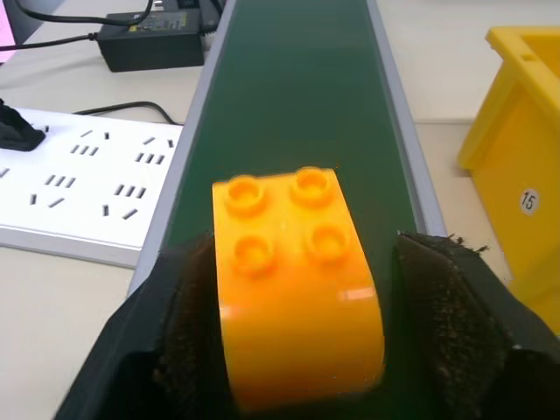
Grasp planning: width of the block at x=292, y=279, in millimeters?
About 33 millimeters.
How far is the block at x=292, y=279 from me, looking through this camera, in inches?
About 2.9 inches.
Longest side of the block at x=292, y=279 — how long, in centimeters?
About 5.4 centimeters.
